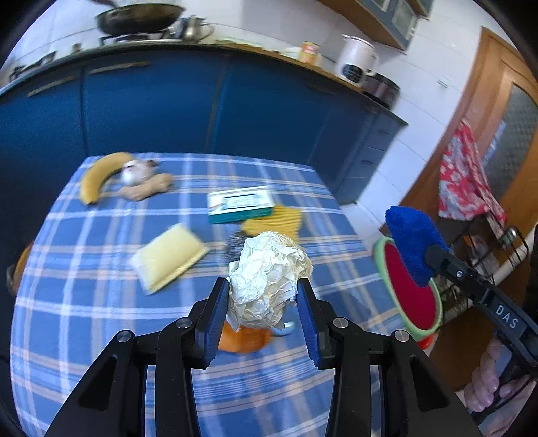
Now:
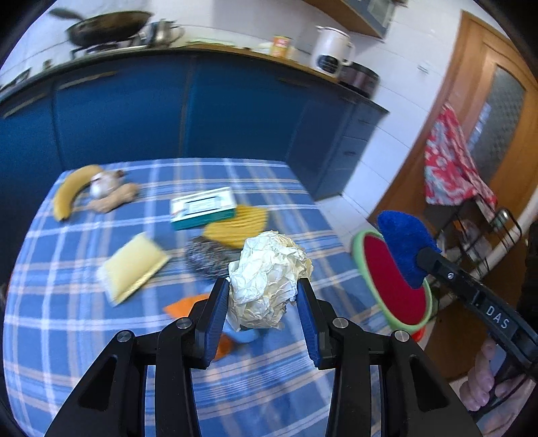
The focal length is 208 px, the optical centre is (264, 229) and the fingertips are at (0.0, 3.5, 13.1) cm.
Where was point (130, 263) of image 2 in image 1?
[168, 253]
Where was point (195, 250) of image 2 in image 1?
[238, 243]
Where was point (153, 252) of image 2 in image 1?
[192, 243]
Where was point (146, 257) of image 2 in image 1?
[185, 248]
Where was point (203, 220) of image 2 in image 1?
[241, 216]
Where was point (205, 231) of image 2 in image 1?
[244, 226]
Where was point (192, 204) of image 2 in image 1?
[231, 200]
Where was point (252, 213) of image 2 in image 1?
[287, 213]
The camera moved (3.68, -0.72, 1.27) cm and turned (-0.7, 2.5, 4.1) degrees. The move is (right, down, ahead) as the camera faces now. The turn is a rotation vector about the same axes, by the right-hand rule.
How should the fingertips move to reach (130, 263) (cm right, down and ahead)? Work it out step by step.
Same point in image 1: (168, 253)
Lens distortion: too large to triangulate
Depth ≈ 19.2 cm
Right of the camera ≈ -14.7 cm
Down from the camera ≈ 3.8 cm
Offset = (right, down, depth) - fingertips = (-14.7, 3.8, 19.2) - (0.0, 3.5, 13.1) = (-14.7, 0.3, 6.1) cm
Would closing now pinch that exact spot? no
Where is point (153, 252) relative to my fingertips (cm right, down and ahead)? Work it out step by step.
Same point in image 1: (192, 243)
Lens distortion: too large to triangulate
Depth ≈ 21.7 cm
Right of the camera ≈ -13.0 cm
Down from the camera ≈ 2.7 cm
Offset = (right, down, depth) - fingertips = (-13.0, 2.7, 21.7) - (0.0, 3.5, 13.1) = (-13.0, -0.8, 8.6) cm
Would closing now pinch that exact spot? no
